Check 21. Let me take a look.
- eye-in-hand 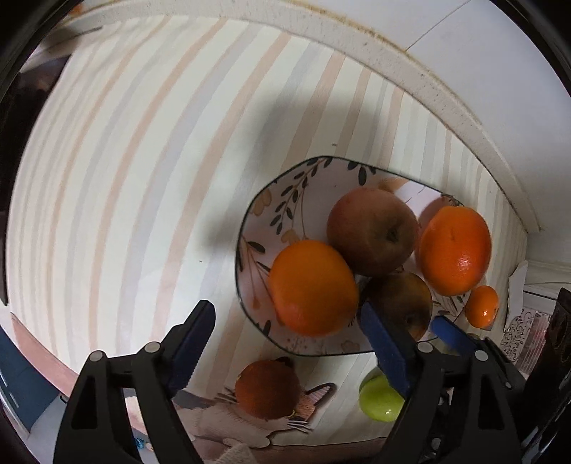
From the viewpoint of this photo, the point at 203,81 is 15.1 centimeters away.
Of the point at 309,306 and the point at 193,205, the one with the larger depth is the point at 193,205.
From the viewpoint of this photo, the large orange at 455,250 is 13.6 centimeters away.
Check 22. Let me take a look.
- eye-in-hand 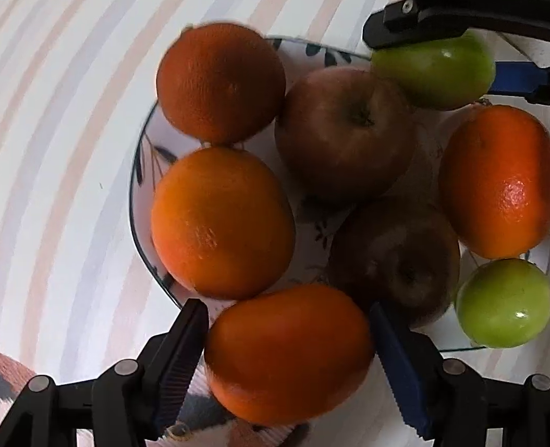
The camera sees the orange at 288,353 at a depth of 8.8 centimeters.
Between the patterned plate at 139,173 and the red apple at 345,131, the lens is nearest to the red apple.
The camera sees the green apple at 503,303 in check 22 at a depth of 12.9 centimeters.
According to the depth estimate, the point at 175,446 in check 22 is 16.4 centimeters from the camera.
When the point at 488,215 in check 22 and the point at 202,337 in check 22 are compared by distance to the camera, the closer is the point at 202,337 in check 22.
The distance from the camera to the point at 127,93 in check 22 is 16.7 centimeters.
